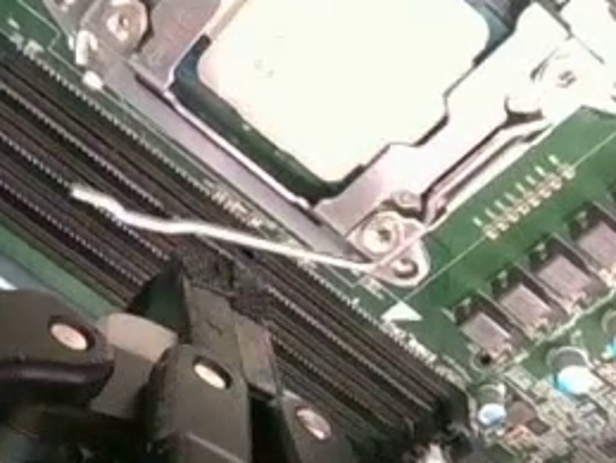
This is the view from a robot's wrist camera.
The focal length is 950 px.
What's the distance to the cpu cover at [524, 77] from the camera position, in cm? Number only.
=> 19.1
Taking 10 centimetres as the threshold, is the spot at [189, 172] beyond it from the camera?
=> yes
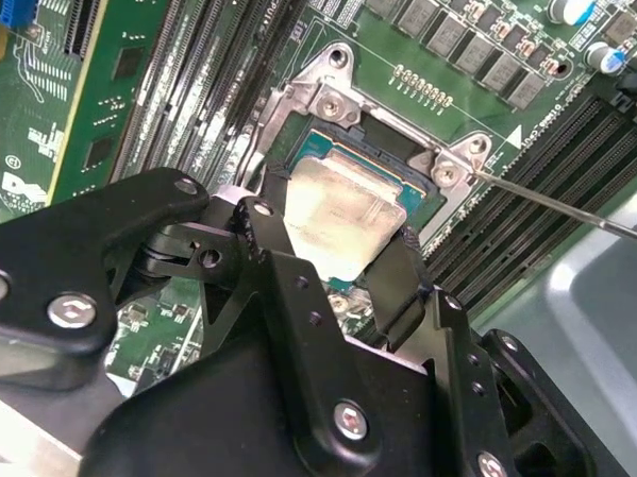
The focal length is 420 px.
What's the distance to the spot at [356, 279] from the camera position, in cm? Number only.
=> 17.3
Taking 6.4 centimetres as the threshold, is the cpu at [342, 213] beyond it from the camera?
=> yes
